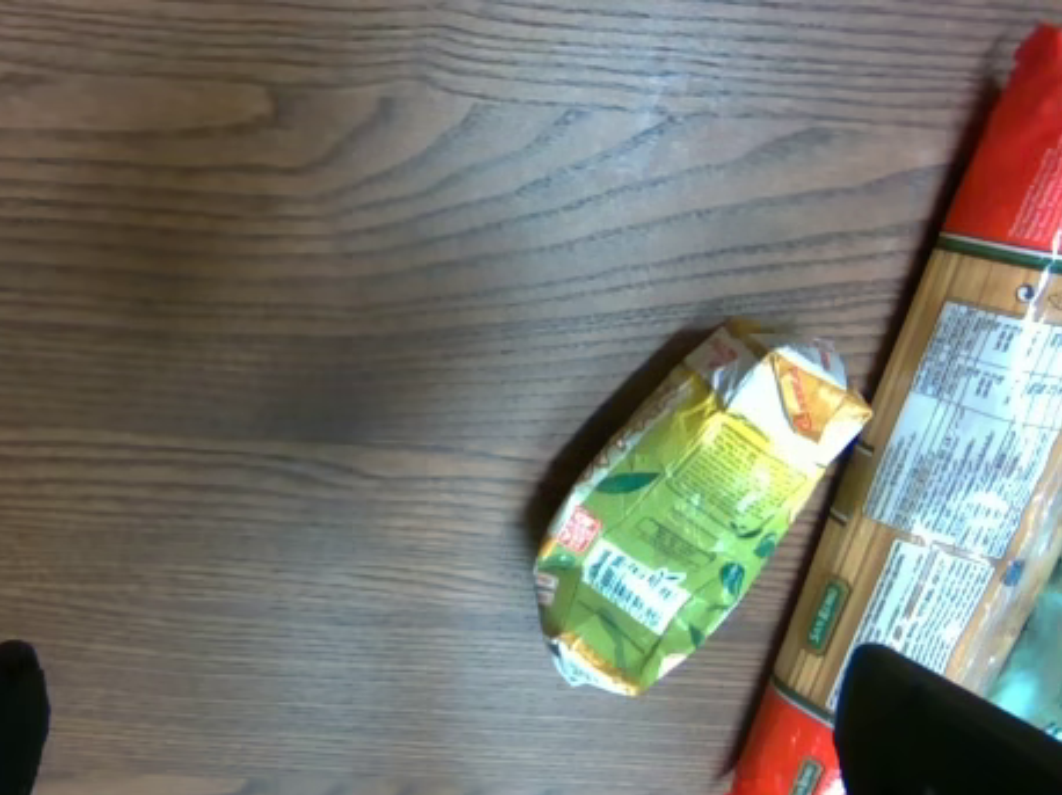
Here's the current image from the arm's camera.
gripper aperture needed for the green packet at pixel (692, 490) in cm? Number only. 6.4
